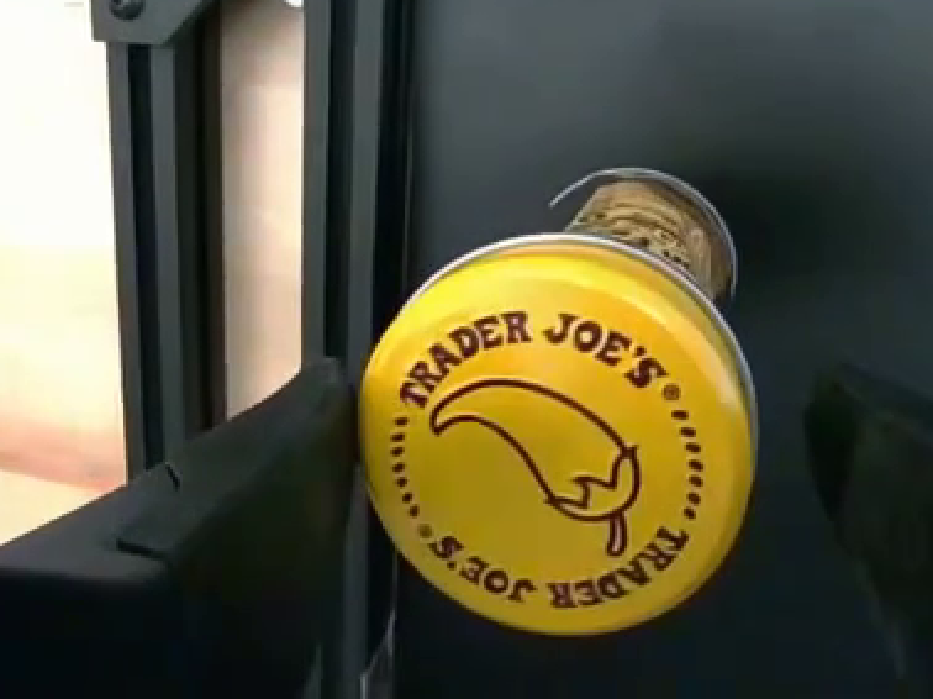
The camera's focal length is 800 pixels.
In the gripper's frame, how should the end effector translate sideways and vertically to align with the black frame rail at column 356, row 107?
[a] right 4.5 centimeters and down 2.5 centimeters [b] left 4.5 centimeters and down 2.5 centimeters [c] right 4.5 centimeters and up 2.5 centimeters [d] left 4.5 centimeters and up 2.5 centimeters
d
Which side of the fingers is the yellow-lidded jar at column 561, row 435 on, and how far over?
left 0.4 centimeters
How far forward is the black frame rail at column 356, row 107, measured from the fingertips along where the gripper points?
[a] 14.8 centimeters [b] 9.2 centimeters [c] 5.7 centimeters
b
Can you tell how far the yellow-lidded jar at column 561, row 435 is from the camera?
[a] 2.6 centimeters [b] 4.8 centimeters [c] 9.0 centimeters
c
